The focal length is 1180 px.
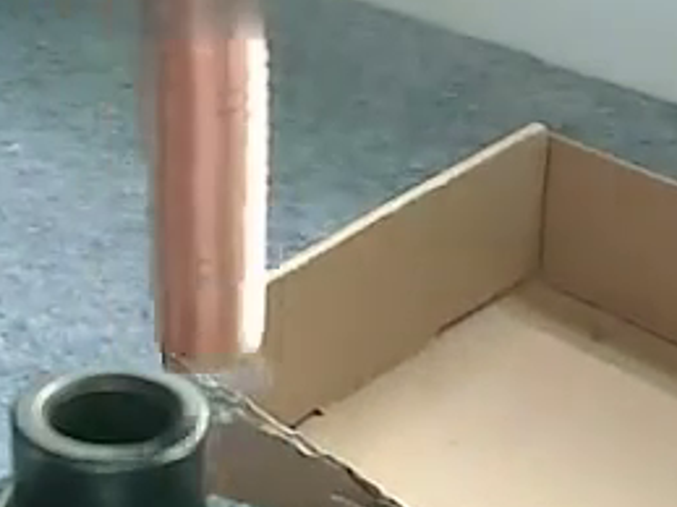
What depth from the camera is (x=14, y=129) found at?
1.518 feet

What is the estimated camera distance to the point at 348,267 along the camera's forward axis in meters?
0.31

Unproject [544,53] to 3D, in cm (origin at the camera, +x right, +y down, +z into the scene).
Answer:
(9.0, -8.8, 54.2)

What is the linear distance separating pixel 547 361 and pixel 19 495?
26.2 cm

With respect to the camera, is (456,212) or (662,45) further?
(662,45)

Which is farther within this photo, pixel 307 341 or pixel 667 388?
pixel 667 388

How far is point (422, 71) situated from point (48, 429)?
0.44 metres

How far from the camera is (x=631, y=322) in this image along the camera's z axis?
37.0 cm

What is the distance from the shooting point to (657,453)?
322mm

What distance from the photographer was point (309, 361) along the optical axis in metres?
0.31

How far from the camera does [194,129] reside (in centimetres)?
10.0

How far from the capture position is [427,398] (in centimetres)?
33.4

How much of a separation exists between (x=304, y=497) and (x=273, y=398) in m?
0.06

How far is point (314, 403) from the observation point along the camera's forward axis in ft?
1.05

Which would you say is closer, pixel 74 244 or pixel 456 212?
pixel 456 212

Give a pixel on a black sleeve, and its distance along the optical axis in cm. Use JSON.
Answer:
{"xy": [108, 495], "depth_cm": 10.1}

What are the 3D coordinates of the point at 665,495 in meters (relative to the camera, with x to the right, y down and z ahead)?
(0.082, 0.061, 0.310)

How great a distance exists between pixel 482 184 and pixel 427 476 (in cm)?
8.9
